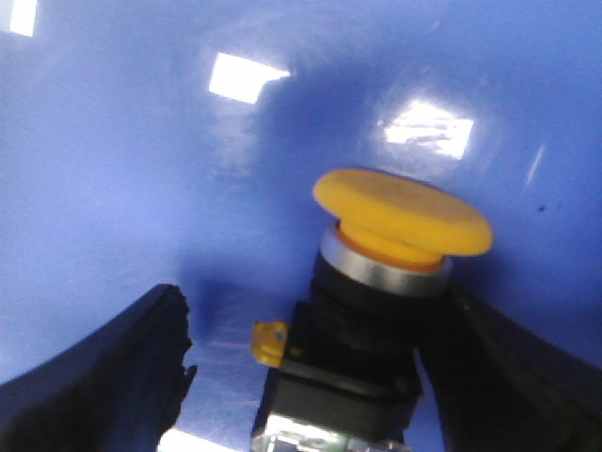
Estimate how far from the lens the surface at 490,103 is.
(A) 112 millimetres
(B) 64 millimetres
(A)
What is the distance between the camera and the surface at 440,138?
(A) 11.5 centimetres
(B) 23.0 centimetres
(A)
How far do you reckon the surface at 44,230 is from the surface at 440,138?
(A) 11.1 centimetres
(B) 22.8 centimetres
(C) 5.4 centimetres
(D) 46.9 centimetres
(A)
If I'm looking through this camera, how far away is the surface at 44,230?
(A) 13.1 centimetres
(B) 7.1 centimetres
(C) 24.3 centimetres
(A)
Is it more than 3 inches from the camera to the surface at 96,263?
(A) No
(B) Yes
(B)
